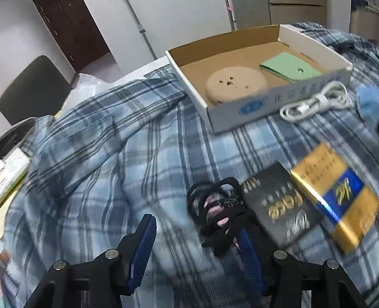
(1) Say the depth of point (51, 245). Round it. Use a full sentence.
Solution: Relative to the camera, point (51, 245) sits at a depth of 5 inches.
(2) In terms of distance from the camera, by what margin does point (190, 69) exceed point (63, 186)? Round it. Use a full sentence.
Solution: Taking point (63, 186) as the reference, point (190, 69) is farther away by 4 inches.
(3) Which is further into the scene, point (293, 37) or the gold-blue carton at pixel (338, 199)? Use a full sentence.
Solution: Between point (293, 37) and the gold-blue carton at pixel (338, 199), the one lying at greater depth is point (293, 37).
(4) Please tell me the depth of the pink strip at pixel (216, 208) as seen from the camera. Round it. Use a full sentence.
Solution: The pink strip at pixel (216, 208) lies at roughly 5 inches from the camera.
(5) Does point (59, 237) sit beyond the 11 inches mark from the camera? Answer yes or no.
Solution: No
(6) In three-dimensional space, how far apart are the pink strip at pixel (216, 208) and the gold-blue carton at pixel (338, 199)? Round it. Use a full sentence.
Solution: The distance separating the pink strip at pixel (216, 208) and the gold-blue carton at pixel (338, 199) is roughly 4 inches.
(7) Along the viewing direction, how far away is point (228, 18)? Round it. Use a full sentence.
Solution: The camera sees point (228, 18) at a depth of 44 inches.
(8) Kindly provide the distance between point (59, 237) and point (190, 69). Round it. Use a full sentence.
Solution: Taking depth into account, point (59, 237) and point (190, 69) are 12 inches apart.
